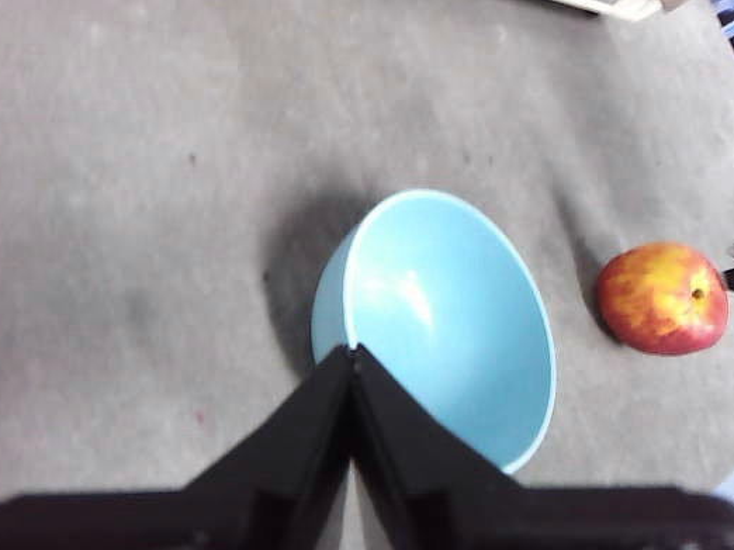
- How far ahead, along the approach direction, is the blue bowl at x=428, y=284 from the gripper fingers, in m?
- Roughly 0.193 metres.
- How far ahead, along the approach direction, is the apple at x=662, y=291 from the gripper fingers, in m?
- Roughly 0.258 metres.
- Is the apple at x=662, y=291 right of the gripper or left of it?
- Right.
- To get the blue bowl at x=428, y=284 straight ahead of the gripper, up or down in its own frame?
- Down.
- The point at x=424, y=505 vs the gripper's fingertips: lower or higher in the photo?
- Lower.
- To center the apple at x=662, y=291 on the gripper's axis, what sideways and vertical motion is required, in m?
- Right by 0.194 metres, down by 0.102 metres.
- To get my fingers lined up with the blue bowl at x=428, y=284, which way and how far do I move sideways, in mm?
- Right by 39 millimetres.
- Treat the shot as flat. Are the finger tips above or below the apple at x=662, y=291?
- Below.
